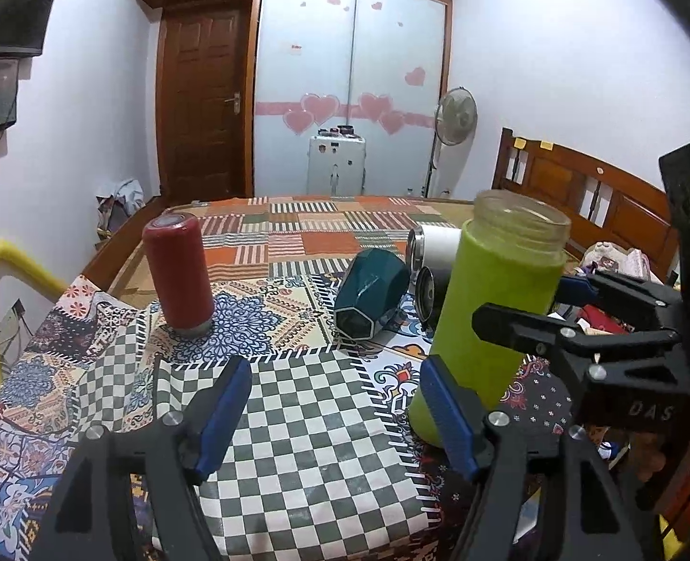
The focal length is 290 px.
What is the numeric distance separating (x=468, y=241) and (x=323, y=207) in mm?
1143

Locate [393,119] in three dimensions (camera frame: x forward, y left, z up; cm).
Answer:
(198.7, -37.7, 123.0)

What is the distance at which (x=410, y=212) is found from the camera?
1.275m

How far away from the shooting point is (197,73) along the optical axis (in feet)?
6.023

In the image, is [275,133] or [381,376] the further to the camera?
[275,133]

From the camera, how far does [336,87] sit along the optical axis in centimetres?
177.5

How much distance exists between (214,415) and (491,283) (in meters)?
0.122

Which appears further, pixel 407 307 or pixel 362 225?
pixel 362 225

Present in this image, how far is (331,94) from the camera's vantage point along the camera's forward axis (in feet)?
5.893

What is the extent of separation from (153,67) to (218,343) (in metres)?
2.826

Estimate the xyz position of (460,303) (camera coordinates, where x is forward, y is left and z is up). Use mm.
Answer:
(141, -59, -11)

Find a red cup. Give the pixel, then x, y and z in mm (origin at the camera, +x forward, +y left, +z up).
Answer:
(179,277), at (238, 151, 3)

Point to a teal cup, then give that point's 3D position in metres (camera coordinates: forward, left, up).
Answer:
[368,294], at (0.273, -0.022, -0.013)

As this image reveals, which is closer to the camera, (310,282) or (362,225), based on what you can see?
(310,282)

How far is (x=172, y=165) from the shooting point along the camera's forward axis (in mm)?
2204

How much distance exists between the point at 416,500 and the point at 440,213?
1.331 m

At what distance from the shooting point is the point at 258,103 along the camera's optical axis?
1709 millimetres

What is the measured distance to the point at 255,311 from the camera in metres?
0.327

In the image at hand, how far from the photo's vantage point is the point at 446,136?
166.3cm
